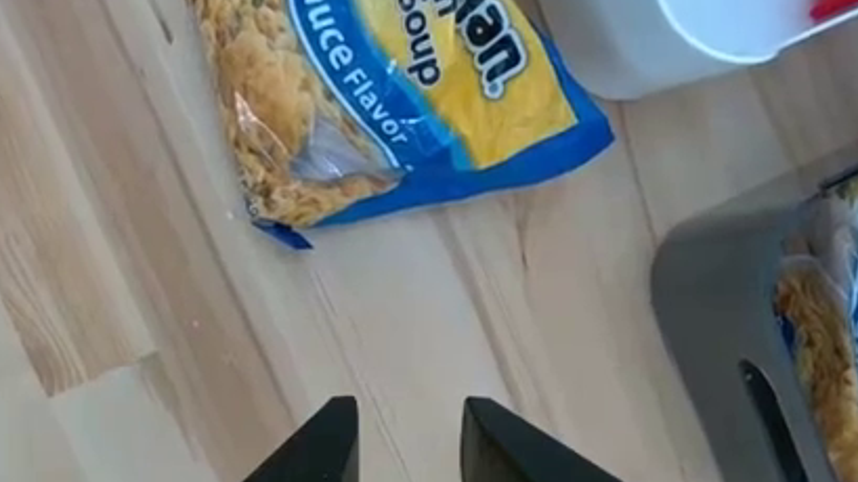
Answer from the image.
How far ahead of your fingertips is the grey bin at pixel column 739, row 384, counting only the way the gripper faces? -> 9.1 centimeters
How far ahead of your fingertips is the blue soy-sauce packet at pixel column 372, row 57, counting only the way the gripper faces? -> 11.0 centimeters
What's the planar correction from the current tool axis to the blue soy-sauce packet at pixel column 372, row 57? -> left 0.4 centimeters, then up 5.6 centimeters
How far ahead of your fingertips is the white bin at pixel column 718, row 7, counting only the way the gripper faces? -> 17.1 centimeters
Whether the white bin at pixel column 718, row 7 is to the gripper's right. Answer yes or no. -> yes
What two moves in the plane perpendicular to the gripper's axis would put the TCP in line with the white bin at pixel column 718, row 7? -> right 12.3 centimeters, then up 7.4 centimeters
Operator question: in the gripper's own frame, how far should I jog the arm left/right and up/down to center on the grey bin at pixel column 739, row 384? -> right 11.0 centimeters, then down 3.8 centimeters
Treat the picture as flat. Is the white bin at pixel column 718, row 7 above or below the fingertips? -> above
